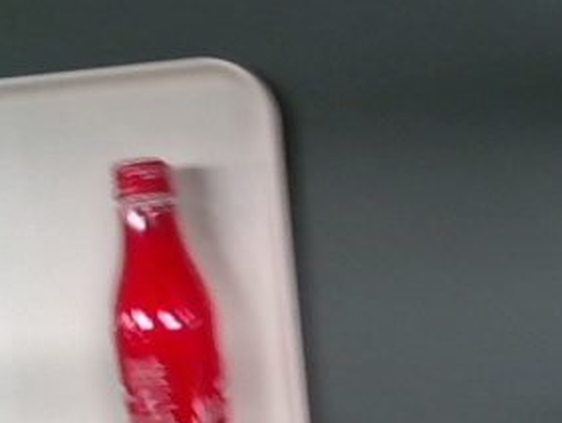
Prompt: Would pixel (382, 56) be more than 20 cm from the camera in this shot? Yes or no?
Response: Yes.

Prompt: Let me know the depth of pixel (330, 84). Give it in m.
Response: 0.42 m.

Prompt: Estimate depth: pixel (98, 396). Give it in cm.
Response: It's roughly 43 cm from the lens.

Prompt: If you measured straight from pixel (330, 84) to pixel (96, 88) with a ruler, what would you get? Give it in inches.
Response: Best guess: 5 in.

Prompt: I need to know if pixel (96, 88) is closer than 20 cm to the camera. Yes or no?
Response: No.

